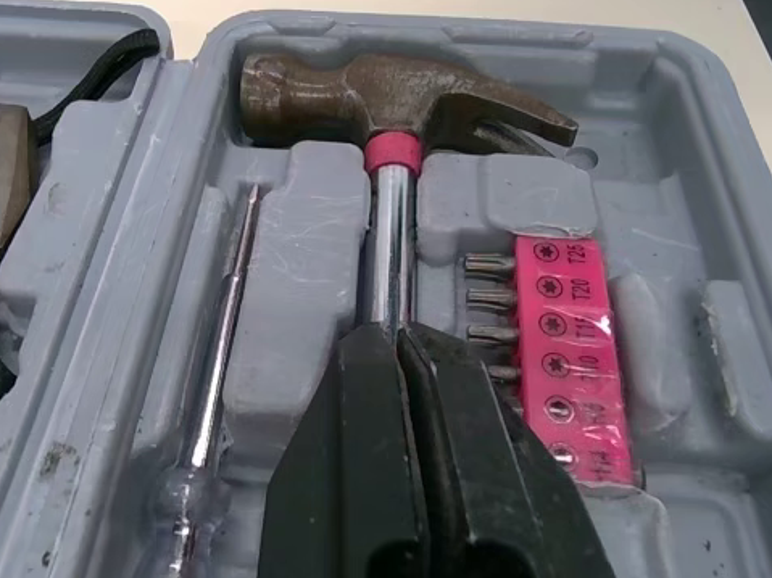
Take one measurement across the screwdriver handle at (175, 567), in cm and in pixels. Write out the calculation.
True size ≈ 1.0 cm
Edge pixels: (139, 563), (210, 572)
Apparent size = √((210 − 139)² + (572 − 563)²) = 72 px
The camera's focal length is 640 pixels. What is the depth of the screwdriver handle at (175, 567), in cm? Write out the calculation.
Distance from the camera = focal length × true size ÷ apparent size = 640 × 1.0 ÷ 72 = 8.9 cm
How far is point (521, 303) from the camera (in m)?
0.11
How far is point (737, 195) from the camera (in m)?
0.12
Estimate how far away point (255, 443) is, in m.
0.10
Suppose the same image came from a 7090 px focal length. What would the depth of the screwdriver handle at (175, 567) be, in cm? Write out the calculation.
Distance from the camera = focal length × true size ÷ apparent size = 7090 × 1.0 ÷ 72 = 98.5 cm
